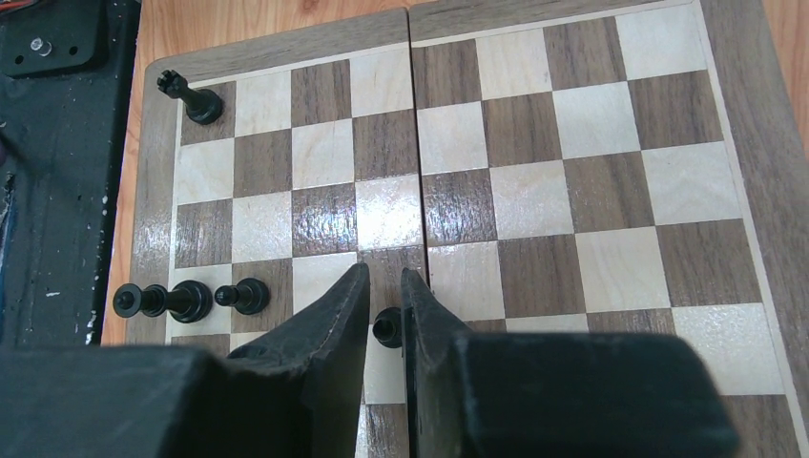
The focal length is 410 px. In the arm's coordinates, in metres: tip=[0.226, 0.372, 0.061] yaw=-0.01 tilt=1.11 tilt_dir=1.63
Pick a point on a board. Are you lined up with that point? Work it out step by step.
Board: at (521, 123)
Spot straight below the gripper: (393, 281)
Gap right in the image ~ 0.055 m
Gap up in the image ~ 0.065 m
Image right, in the arm's axes = (cos(yaw), sin(yaw)) = (cos(-0.01), sin(-0.01)) = (1.000, -0.010)
Image up, in the arm's axes = (-sin(yaw), cos(yaw)) = (0.010, 1.000)
Move = gap right * image right + gap up * image up = 0.055 * (1.000, -0.010) + 0.065 * (0.010, 1.000) = (0.056, 0.064) m
Target = tip + move = (0.226, 0.372) + (0.056, 0.064) = (0.282, 0.436) m
Length of the move = sqrt(0.056**2 + 0.064**2) = 0.085 m
Lined up (within 0.02 m)? 0.085 >= 0.02, so no
